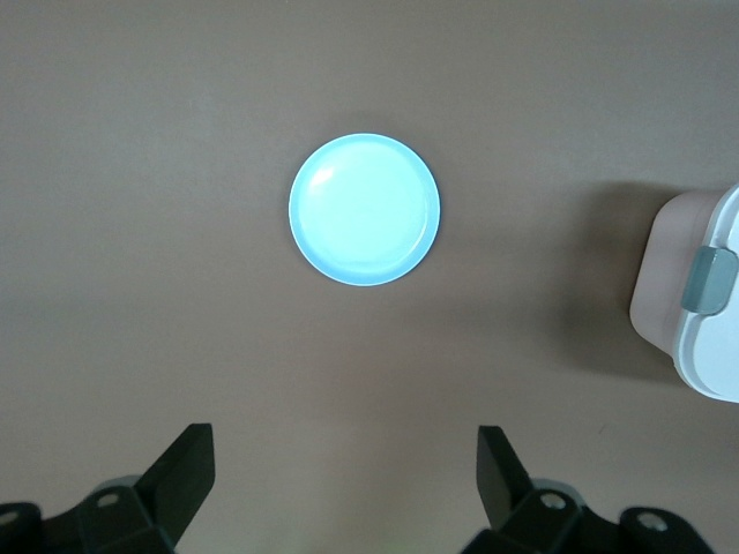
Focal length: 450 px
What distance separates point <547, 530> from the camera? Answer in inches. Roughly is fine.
4 inches
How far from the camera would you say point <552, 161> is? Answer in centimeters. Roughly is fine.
56 centimeters
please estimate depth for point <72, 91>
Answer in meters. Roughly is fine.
0.54 meters
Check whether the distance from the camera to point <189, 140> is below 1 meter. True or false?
True
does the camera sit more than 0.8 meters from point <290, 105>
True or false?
False
